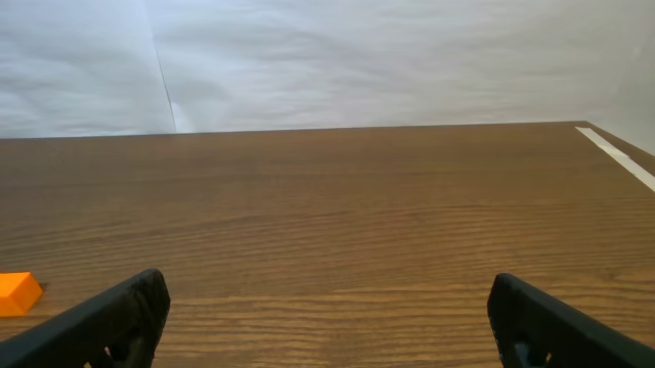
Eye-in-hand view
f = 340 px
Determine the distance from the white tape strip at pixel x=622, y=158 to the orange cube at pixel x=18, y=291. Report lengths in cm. 77.3
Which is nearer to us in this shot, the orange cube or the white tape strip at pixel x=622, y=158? orange cube
